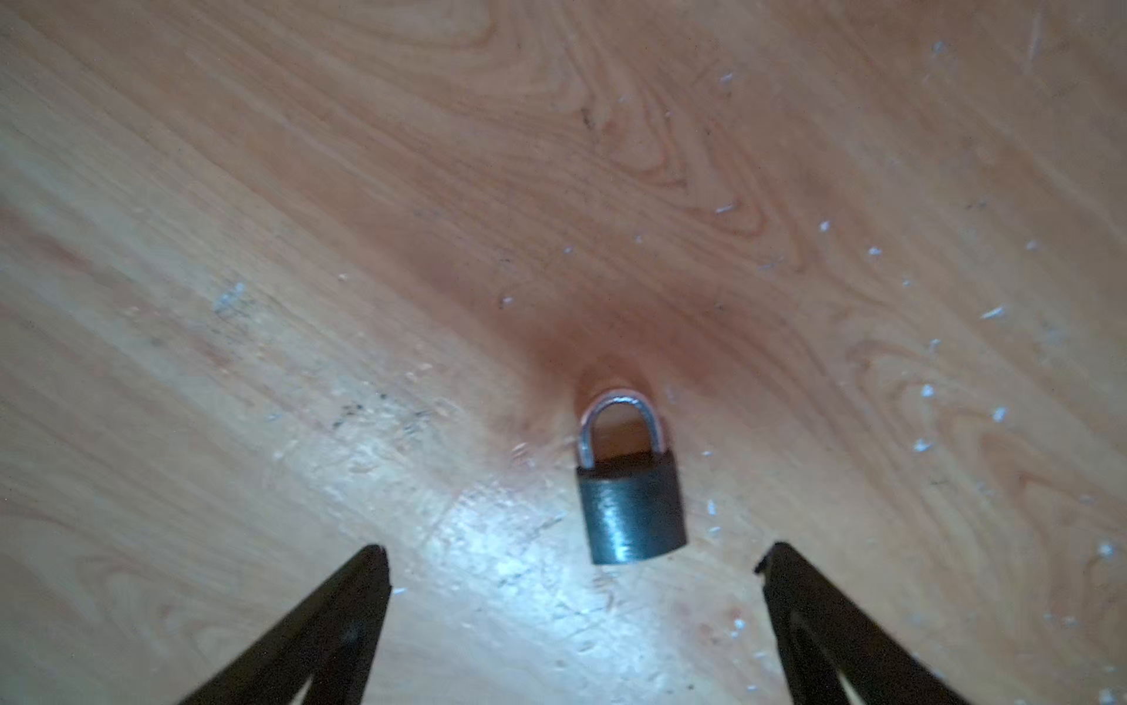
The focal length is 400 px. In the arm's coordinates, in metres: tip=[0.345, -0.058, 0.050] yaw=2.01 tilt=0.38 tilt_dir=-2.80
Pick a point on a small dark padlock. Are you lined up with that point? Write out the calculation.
Small dark padlock: pixel (631, 507)
Where the gripper would land: (564, 488)
Offset right in the image ≈ 0.021 m
Offset up in the image ≈ 0.000 m
Image right, in the arm's axes = (cos(yaw), sin(yaw)) = (cos(2.01), sin(2.01)) = (-0.425, 0.905)
Image up, in the arm's axes = (-sin(yaw), cos(yaw)) = (-0.905, -0.425)
Move = offset right × image right + offset up × image up = 0.021 × (-0.425, 0.905) + 0.000 × (-0.905, -0.425) = (-0.009, 0.019) m
Target = tip + move = (0.345, -0.058) + (-0.009, 0.019) = (0.336, -0.039) m
Length of the move = √((-0.009)² + 0.019²) = 0.021 m
Lined up (within 0.02 m)? 0.021 ≥ 0.02, so no
